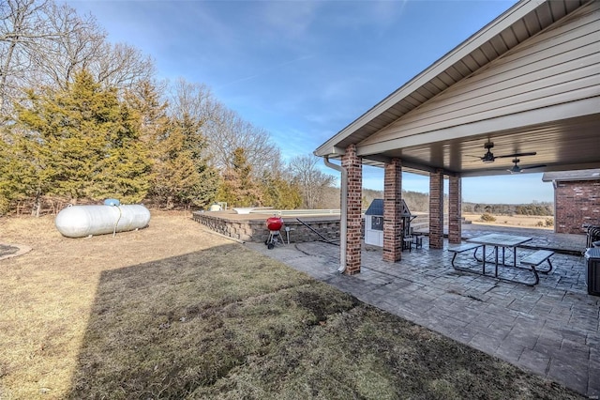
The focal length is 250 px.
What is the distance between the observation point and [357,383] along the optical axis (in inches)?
87.7

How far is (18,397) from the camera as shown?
6.61 ft

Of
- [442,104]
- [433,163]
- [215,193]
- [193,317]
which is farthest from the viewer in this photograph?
[215,193]

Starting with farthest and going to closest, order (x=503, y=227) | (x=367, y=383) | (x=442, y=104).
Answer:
(x=503, y=227) → (x=442, y=104) → (x=367, y=383)

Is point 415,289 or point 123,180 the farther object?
point 123,180

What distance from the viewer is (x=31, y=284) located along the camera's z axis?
15.2 ft

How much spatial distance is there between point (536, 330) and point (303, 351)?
2976 mm

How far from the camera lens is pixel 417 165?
7.46 meters

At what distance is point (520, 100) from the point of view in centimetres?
326

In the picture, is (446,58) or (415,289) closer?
(446,58)

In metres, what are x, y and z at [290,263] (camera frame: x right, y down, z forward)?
(-0.25, 1.63, 6.41)

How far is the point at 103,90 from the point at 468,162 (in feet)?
62.2

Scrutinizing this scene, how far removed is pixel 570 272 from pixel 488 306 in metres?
3.67

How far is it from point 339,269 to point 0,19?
1855 centimetres

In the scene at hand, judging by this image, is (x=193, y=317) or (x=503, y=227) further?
(x=503, y=227)

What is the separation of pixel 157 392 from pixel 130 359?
26.2 inches

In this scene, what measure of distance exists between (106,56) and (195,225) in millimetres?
12465

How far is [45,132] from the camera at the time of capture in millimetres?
11328

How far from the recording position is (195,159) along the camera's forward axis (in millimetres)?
19109

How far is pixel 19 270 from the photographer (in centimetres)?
537

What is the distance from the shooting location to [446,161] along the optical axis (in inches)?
270

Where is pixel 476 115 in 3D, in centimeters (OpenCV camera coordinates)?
(263, -125, 370)

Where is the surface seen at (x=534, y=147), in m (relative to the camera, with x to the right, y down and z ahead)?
(4.94, -1.10, 5.24)
